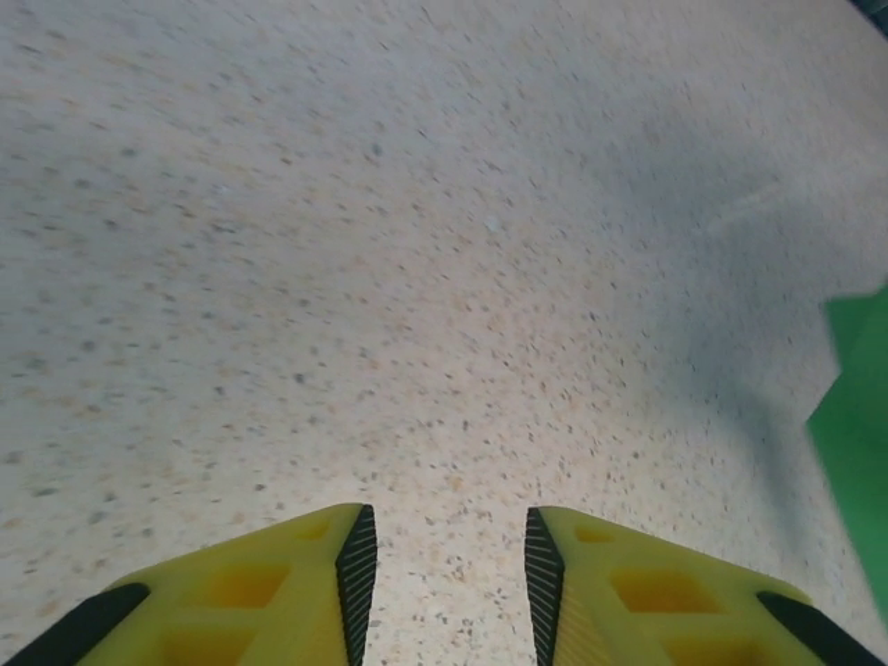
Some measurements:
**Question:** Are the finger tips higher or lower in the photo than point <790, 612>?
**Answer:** higher

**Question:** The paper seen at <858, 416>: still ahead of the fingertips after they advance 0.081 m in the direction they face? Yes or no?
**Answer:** yes

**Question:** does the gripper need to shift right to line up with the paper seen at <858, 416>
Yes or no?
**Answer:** yes

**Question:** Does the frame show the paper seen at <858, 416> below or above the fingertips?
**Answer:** above

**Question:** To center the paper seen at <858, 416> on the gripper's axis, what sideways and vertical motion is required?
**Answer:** right by 0.195 m, down by 0.080 m

